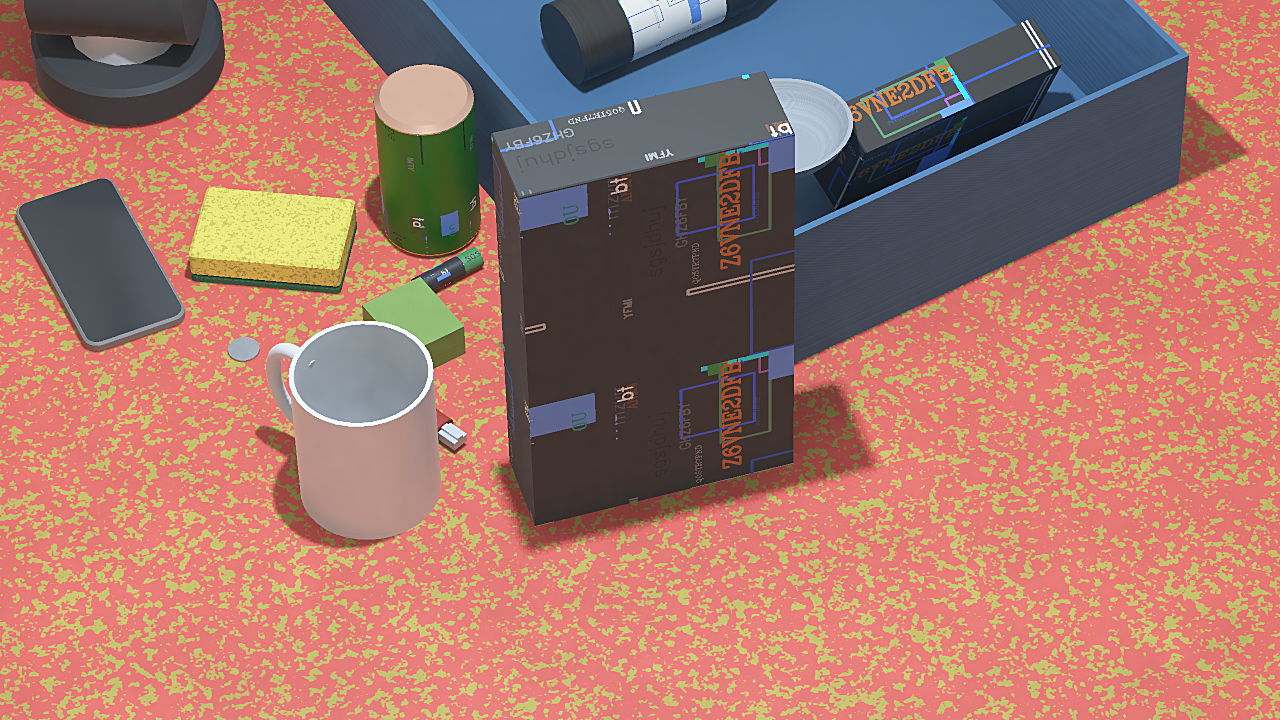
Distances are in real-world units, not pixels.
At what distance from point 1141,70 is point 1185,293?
0.518 ft

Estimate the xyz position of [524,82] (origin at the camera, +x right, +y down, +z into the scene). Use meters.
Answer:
(-0.080, -0.192, 3.515)

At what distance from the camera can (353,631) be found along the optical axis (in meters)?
3.182

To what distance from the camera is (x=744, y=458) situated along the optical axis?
325.3 centimetres

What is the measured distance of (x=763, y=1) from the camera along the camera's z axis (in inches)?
140.41

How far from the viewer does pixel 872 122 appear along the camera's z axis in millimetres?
3351

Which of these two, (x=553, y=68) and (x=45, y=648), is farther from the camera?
(x=553, y=68)

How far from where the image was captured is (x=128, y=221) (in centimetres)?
342.2

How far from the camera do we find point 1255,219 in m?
3.415

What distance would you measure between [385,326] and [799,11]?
1.619 feet

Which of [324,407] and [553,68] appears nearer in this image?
[324,407]

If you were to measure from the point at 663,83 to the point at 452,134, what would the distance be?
0.236 m

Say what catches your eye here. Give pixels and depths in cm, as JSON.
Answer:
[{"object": "sponge", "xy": [273, 240], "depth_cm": 338.2}, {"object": "mug", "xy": [362, 427], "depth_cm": 315.6}]

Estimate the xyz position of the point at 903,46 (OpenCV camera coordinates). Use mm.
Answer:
(184, -219, 3532)

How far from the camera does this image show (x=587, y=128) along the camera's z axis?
3060 mm

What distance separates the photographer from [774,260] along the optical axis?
3128mm

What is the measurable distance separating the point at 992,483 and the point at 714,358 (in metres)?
0.213

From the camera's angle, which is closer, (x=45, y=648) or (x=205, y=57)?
(x=45, y=648)
